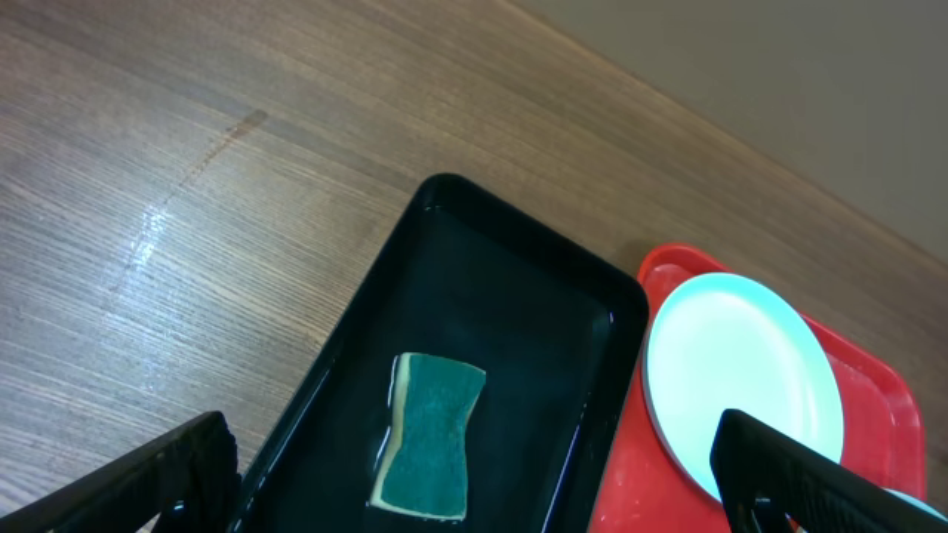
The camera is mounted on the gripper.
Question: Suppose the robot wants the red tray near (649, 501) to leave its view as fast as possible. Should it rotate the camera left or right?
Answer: left

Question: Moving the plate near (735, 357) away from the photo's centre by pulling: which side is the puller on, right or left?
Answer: right

